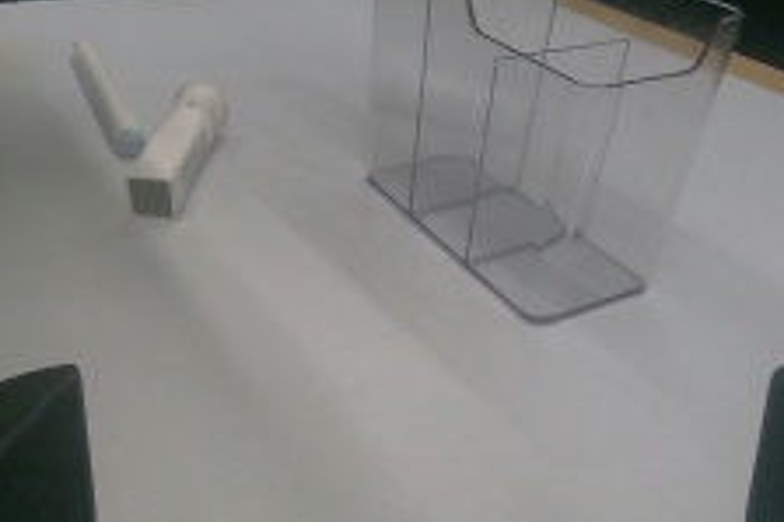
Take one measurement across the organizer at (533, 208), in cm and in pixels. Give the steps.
True size ≈ 12.9 cm
Opposite edges: (373, 72), (683, 181)
Size in the image = sqrt((683 - 373)^2 + (181 - 72)^2) = 329 px
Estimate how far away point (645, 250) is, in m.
0.277
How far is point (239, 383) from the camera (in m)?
0.243
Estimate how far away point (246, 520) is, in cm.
20.2
